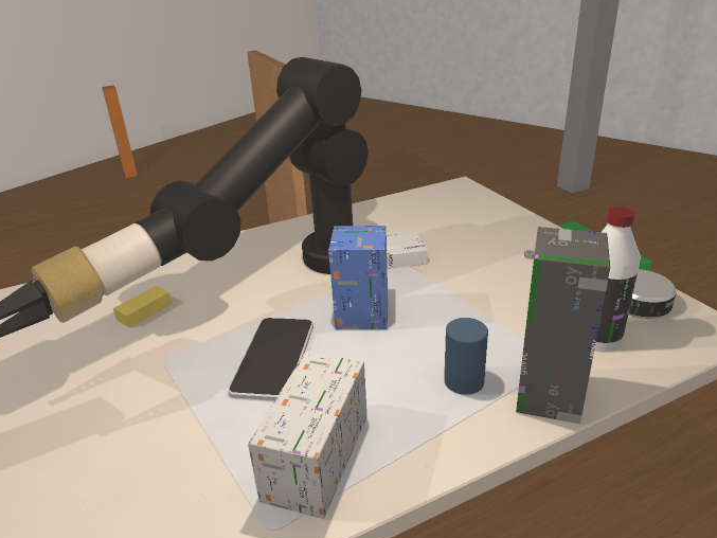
Question: Compare the depth of the phone at 271,358 and the box at 406,250; which is closer to the camera?
Answer: phone

Question: Which is closer to the camera if you compare the spot at 323,345 and the spot at 432,248?
Answer: spot at 323,345

Question: How far off is the spot at 705,328 from whoever took this picture, in centimetres?
Answer: 79.8

Question: Compute the depth of the spot at 270,342 in camera coordinates. Report lengths in centimetres.
Answer: 80.1

Question: Estimate the camera's range to the spot at 200,416. Report lengths in centimetres.
Answer: 69.7

Question: What's the camera depth reading for the spot at 615,273, in centimetres?
Answer: 70.6

